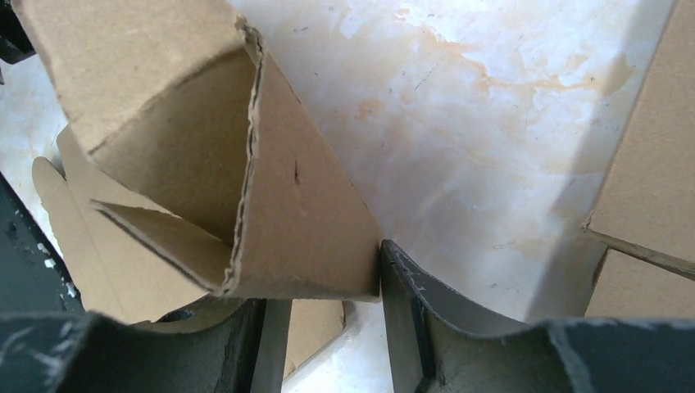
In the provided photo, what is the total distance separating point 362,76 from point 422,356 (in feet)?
0.530

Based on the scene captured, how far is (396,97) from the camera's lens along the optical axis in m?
0.190

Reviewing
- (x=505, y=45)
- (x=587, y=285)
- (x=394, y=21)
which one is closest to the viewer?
(x=587, y=285)

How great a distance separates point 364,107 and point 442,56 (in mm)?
49

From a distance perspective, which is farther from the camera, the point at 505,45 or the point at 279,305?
the point at 505,45

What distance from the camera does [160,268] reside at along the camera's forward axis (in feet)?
0.734

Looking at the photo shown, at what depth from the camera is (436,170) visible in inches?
6.92

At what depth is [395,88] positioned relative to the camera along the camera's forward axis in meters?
0.191

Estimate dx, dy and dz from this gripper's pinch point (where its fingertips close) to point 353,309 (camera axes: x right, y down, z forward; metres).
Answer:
(0.007, 0.035, 0.028)

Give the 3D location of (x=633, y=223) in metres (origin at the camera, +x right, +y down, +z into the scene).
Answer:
(0.095, 0.008, 0.116)

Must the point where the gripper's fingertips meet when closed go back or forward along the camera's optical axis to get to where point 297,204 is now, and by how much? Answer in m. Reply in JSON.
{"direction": "back", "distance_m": 0.072}

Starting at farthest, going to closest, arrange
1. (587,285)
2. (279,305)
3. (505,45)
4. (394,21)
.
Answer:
(394,21) → (505,45) → (587,285) → (279,305)

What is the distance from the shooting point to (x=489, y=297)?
15.7 centimetres

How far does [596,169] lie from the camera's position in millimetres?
152

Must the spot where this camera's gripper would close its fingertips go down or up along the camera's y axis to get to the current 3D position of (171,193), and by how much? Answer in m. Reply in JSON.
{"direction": "up", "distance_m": 0.022}

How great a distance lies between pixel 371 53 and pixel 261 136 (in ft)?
0.507

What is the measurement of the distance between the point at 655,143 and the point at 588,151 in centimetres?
3.6

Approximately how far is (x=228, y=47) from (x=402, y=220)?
0.129 metres

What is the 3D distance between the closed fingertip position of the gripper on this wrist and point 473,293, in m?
0.066

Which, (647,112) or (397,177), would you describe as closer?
(647,112)

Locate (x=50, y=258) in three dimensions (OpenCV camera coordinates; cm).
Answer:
(-22.0, 4.4, 25.9)

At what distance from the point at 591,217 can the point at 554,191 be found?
3.7 cm

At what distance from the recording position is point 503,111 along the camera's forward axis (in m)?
0.170

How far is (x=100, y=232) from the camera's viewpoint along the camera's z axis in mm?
248

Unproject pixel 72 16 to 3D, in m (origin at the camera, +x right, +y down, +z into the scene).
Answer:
(-0.052, -0.034, 0.066)

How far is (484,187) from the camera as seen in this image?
0.546 ft

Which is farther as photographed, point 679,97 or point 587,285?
point 587,285
